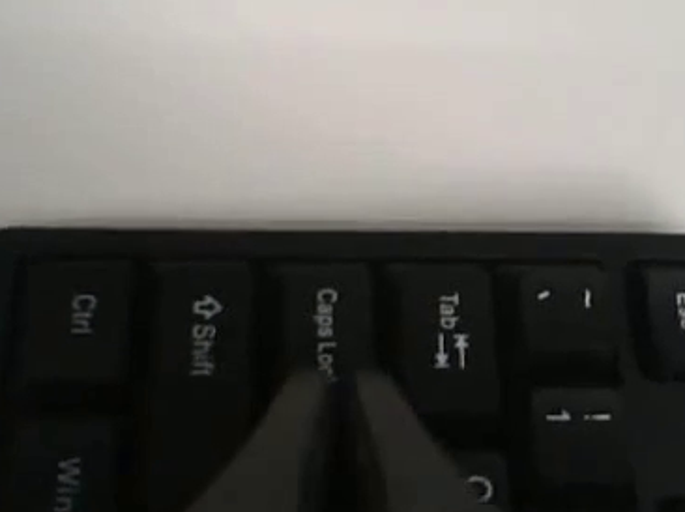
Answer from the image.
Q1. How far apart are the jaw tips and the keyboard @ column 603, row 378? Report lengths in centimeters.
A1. About 4.8 centimeters.

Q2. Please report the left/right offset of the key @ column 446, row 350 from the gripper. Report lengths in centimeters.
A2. That's 1.7 centimeters right.

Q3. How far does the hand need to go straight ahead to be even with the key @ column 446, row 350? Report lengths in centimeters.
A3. About 2.5 centimeters along the axis.

